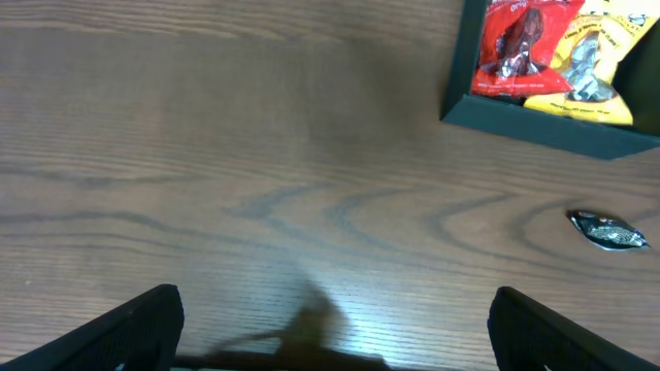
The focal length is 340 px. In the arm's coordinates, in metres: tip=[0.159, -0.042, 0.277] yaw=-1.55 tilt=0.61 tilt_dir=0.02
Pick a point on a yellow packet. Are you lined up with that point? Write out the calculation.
Yellow packet: at (601, 36)
Spot straight below the gripper: (330, 255)
Error right in the picture ≈ 0.292 m
Error up in the picture ≈ 0.238 m
Picture right, in the arm's axes = (cos(yaw), sin(yaw)) = (cos(-1.55), sin(-1.55)) = (0.021, -1.000)
Picture up, in the arm's axes = (-sin(yaw), cos(yaw)) = (1.000, 0.021)
Move = error right × picture right + error up × picture up = 0.292 × (0.021, -1.000) + 0.238 × (1.000, 0.021) = (0.244, -0.287) m
New position = tip + move = (0.159, -0.042) + (0.244, -0.287) = (0.403, -0.329) m
Distance to move = √(0.244² + (-0.287)²) = 0.377 m
Lined up (within 0.02 m)? 0.377 ≥ 0.02, so no
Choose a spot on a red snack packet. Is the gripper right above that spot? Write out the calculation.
Red snack packet: at (526, 26)
Spot straight below the gripper: (330, 255)
Error right in the picture ≈ 0.202 m
Error up in the picture ≈ 0.239 m
Picture right, in the arm's axes = (cos(yaw), sin(yaw)) = (cos(-1.55), sin(-1.55)) = (0.021, -1.000)
Picture up, in the arm's axes = (-sin(yaw), cos(yaw)) = (1.000, 0.021)
Move = error right × picture right + error up × picture up = 0.202 × (0.021, -1.000) + 0.239 × (1.000, 0.021) = (0.243, -0.197) m
New position = tip + move = (0.159, -0.042) + (0.243, -0.197) = (0.402, -0.239) m
Distance to move = √(0.243² + (-0.197)²) = 0.313 m
Lined up (within 0.02 m)? 0.313 ≥ 0.02, so no
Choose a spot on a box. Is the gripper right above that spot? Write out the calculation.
Box: at (605, 142)
Spot straight below the gripper: (330, 255)
Error right in the picture ≈ 0.288 m
Error up in the picture ≈ 0.120 m
Picture right, in the arm's axes = (cos(yaw), sin(yaw)) = (cos(-1.55), sin(-1.55)) = (0.021, -1.000)
Picture up, in the arm's axes = (-sin(yaw), cos(yaw)) = (1.000, 0.021)
Move = error right × picture right + error up × picture up = 0.288 × (0.021, -1.000) + 0.120 × (1.000, 0.021) = (0.126, -0.285) m
New position = tip + move = (0.159, -0.042) + (0.126, -0.285) = (0.285, -0.327) m
Distance to move = √(0.126² + (-0.285)²) = 0.312 m
Lined up (within 0.02 m)? 0.312 ≥ 0.02, so no
